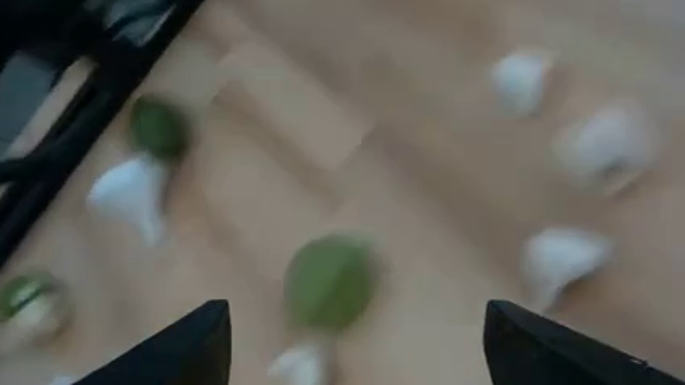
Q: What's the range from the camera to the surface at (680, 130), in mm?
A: ~272 mm.
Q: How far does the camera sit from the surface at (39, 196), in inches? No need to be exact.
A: ~23 in.
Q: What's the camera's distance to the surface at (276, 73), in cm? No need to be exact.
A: ~46 cm.
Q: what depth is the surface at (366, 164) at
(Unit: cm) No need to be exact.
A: ~37 cm.
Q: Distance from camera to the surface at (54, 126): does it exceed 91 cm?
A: No.
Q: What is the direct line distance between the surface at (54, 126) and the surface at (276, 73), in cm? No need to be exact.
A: ~32 cm.
